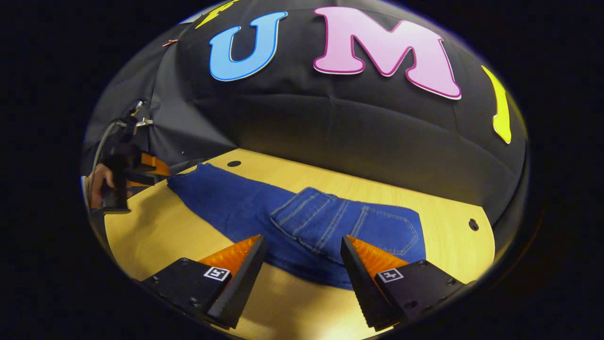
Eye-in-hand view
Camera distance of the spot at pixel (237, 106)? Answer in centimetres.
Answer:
About 45.3 cm.
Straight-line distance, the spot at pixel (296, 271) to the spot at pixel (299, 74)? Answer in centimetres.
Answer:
Estimated: 46.1 cm.
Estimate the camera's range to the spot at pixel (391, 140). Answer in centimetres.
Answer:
It's about 33.1 cm away.
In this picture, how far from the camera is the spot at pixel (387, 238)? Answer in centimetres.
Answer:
About 21.2 cm.
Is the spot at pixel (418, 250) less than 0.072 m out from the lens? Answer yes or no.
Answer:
no
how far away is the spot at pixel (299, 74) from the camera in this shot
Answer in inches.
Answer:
Maybe 12.2 in.
